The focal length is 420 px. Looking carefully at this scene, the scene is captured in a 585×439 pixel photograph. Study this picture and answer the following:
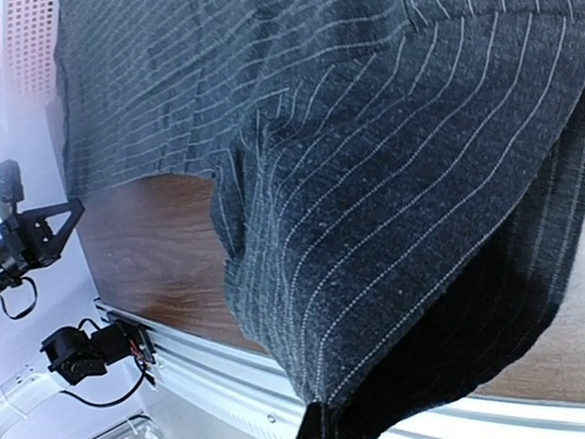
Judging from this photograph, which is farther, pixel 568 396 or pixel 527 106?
pixel 568 396

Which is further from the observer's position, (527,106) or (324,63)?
(324,63)

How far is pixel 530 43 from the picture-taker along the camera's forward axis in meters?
0.129

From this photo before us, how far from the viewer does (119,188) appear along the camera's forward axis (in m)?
0.492

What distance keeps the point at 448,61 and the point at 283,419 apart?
345 mm

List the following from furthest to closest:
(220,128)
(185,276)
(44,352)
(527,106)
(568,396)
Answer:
(44,352) > (185,276) > (220,128) > (568,396) > (527,106)

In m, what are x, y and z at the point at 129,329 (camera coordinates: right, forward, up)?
(-0.268, 0.633, -0.180)

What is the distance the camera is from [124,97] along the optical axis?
1.300 feet

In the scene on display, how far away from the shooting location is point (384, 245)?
4.71 inches

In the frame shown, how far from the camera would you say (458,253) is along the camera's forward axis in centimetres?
11.3

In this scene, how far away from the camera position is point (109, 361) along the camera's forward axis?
62.9 centimetres

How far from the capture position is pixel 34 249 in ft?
1.469

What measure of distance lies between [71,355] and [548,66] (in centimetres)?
68.3

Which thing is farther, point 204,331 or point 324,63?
point 204,331

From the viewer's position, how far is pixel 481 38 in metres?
0.143

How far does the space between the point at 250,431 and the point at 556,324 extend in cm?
38.1

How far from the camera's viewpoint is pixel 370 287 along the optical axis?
11.1 cm

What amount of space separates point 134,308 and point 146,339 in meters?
0.051

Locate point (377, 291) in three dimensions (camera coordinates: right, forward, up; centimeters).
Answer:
(2.3, 11.0, -1.9)

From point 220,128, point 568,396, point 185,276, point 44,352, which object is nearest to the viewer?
point 568,396

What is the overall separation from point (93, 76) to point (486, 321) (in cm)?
49.0

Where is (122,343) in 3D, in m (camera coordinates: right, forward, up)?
(-0.292, 0.650, -0.212)

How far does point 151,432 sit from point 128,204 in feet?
2.126
